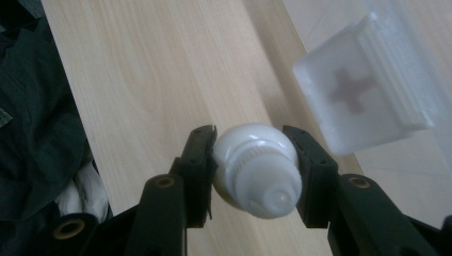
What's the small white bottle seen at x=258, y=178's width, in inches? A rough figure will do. 1 inch.
